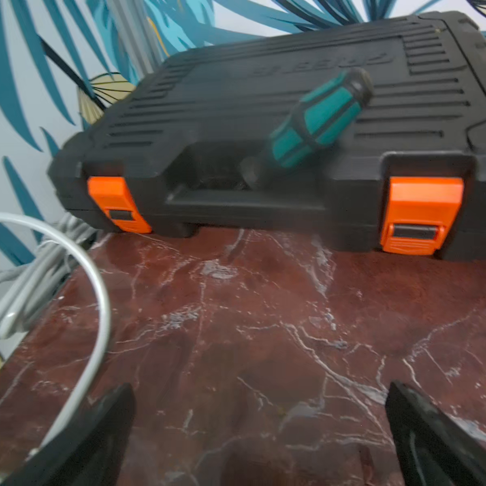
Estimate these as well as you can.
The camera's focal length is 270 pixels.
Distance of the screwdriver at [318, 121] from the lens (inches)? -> 5.9 in
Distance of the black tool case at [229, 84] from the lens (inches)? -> 10.5 in
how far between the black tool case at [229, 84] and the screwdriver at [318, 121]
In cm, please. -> 15.6 cm
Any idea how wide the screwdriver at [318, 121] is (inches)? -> 1.1 in
